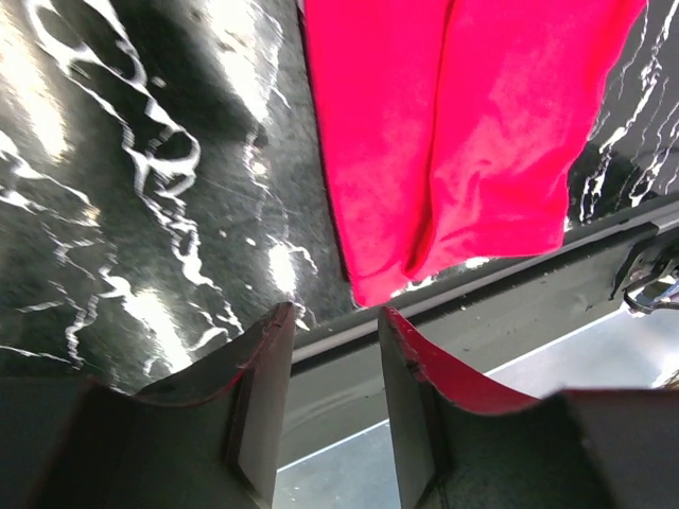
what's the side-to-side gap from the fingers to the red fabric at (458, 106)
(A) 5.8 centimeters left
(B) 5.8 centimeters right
B
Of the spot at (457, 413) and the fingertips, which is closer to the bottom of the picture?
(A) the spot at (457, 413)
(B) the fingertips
A
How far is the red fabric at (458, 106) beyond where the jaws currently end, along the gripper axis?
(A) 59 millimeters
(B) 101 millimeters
B
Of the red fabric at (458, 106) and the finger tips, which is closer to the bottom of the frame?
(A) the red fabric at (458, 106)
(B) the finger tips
B
